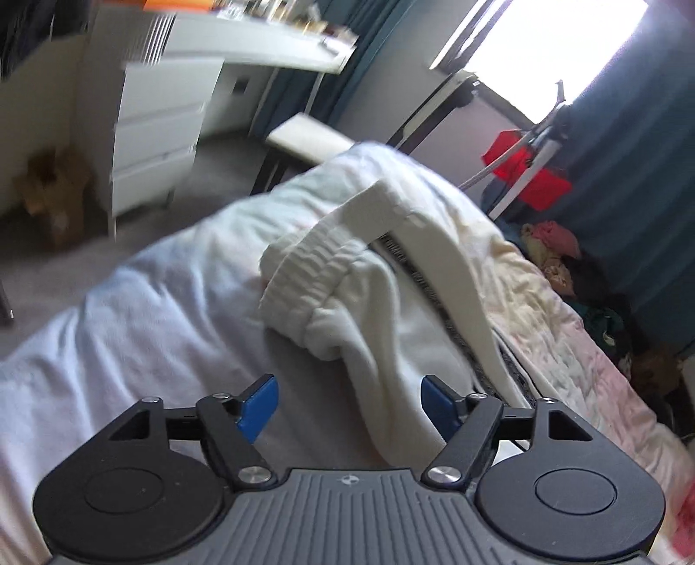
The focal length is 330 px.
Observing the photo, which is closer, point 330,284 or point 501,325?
point 330,284

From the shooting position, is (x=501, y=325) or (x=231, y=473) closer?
(x=231, y=473)

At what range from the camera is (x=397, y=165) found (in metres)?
0.58

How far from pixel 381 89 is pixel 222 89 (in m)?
0.87

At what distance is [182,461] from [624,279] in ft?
6.54

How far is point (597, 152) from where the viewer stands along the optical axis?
3.666ft

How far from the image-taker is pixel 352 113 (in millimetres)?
1675

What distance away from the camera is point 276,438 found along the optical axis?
0.20 metres

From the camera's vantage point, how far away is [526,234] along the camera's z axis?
1.33 m

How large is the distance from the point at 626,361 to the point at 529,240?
787 mm

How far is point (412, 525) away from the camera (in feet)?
0.15

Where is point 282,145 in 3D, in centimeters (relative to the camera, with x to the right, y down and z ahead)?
(-24.2, -54.0, 101.8)

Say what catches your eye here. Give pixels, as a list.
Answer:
- elastic gathered waistband [329, 296]
- rumpled white-and-pale-pink quilt [143, 313]
- bright window [560, 57]

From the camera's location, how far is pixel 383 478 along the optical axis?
6.0 cm

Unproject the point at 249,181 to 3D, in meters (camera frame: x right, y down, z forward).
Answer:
(-0.518, -0.607, 1.512)

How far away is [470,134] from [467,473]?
1760mm

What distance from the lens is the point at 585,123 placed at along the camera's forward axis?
1066 mm

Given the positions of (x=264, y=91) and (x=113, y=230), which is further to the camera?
(x=264, y=91)
